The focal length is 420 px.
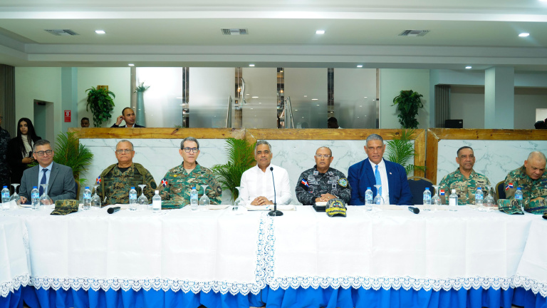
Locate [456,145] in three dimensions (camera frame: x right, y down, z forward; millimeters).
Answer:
(2504, -122, 5746)

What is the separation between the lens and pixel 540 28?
5562mm

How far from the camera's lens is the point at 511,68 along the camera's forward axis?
775cm

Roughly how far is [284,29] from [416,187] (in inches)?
112

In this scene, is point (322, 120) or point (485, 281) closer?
point (485, 281)

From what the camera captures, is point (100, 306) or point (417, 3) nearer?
point (100, 306)

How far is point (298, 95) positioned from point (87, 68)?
513 centimetres

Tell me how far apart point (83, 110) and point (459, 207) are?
9184 mm

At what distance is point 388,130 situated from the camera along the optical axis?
5781mm

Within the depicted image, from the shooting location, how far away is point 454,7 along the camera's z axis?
5094mm

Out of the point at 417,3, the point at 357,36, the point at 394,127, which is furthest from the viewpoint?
the point at 394,127

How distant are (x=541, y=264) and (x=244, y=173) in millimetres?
2494

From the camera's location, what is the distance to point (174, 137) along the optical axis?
18.8 ft

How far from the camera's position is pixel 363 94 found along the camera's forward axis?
34.5 ft

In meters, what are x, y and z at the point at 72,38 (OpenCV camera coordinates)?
(-3.00, -1.72, 6.27)

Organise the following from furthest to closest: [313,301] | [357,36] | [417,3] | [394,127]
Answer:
[394,127] → [357,36] → [417,3] → [313,301]

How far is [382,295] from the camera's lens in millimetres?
2676

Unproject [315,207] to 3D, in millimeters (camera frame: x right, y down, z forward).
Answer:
(311, 401, 3139)

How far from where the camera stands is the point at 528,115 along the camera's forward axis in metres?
11.7

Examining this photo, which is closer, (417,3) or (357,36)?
(417,3)

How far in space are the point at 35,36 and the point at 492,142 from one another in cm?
667

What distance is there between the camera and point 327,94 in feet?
34.6

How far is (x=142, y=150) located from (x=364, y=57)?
379cm
